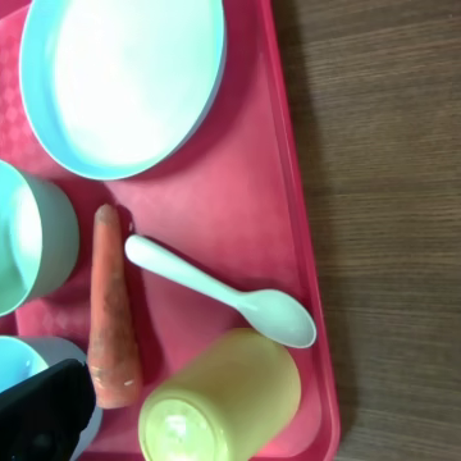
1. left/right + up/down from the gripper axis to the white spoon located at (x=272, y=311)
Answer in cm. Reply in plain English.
It's 0.8 centimetres left and 8.6 centimetres down.
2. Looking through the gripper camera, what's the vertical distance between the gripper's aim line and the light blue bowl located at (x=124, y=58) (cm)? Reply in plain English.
Roughly 5.9 centimetres up.
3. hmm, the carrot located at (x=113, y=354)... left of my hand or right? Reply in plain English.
The answer is left.
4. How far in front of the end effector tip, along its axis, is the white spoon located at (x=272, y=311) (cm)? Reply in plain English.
About 14.6 centimetres, forward only.
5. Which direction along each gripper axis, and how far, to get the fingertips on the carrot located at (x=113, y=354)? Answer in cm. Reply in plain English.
You'd move 12.0 centimetres left, 12.7 centimetres down and 15.3 centimetres forward.
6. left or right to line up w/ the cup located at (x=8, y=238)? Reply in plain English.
It's left for the cup located at (x=8, y=238).
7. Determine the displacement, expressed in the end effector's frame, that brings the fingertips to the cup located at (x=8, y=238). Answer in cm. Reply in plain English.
The fingertips will meet the cup located at (x=8, y=238) after a gripper-frame move of 24.2 centimetres left, 8.6 centimetres down and 25.0 centimetres forward.
